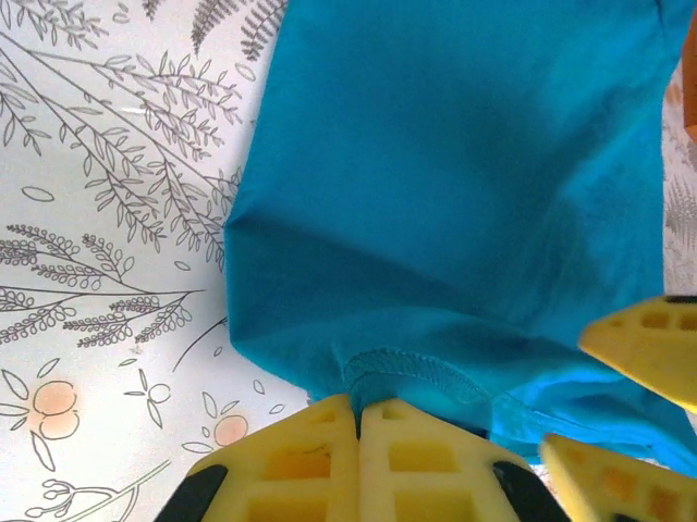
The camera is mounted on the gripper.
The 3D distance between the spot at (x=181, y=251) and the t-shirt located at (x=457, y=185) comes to six inches.
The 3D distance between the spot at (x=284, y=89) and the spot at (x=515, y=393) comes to eight inches.
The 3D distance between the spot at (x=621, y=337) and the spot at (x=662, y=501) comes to three inches.
